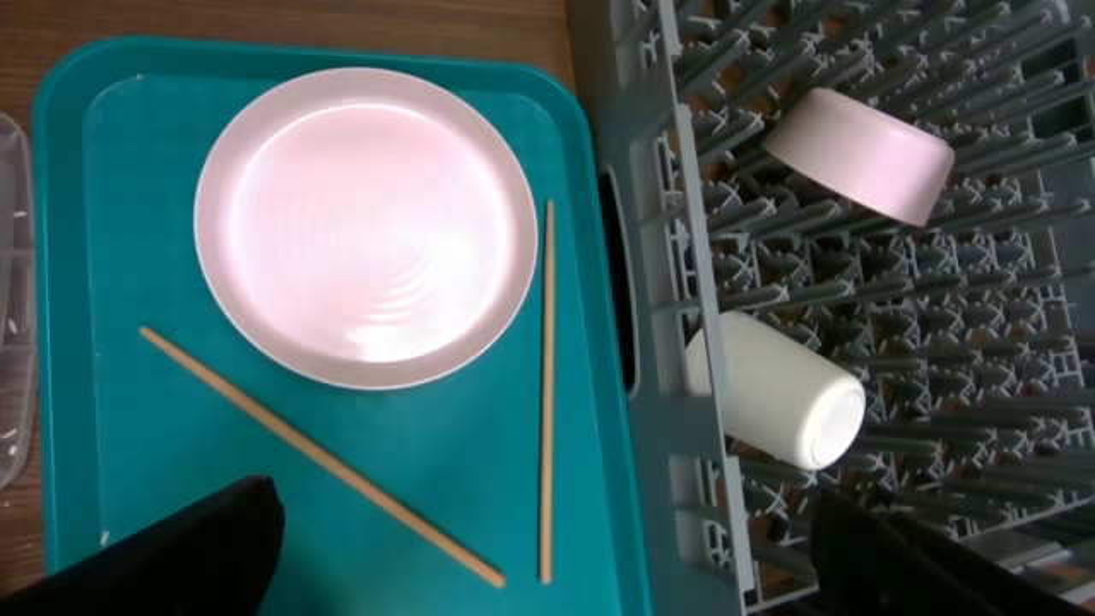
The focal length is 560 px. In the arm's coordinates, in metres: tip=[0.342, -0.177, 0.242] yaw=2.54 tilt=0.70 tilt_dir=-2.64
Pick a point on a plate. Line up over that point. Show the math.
Plate: pixel (366, 207)
Where the gripper would land: (395, 429)
Offset right in the picture ≈ -0.023 m
Offset up in the picture ≈ 0.129 m
Picture right, in the arm's axes = (cos(yaw), sin(yaw)) = (cos(2.54), sin(2.54)) = (-0.824, 0.566)
Picture up, in the arm's axes = (-sin(yaw), cos(yaw)) = (-0.566, -0.824)
Move = offset right × picture right + offset up × picture up = -0.023 × (-0.824, 0.566) + 0.129 × (-0.566, -0.824) = (-0.054, -0.119) m
Goal = tip + move = (0.342, -0.177) + (-0.054, -0.119) = (0.288, -0.296) m
Distance to move = √((-0.054)² + (-0.119)²) = 0.131 m
Lined up already (within 0.02 m)? 0.131 ≥ 0.02, so no
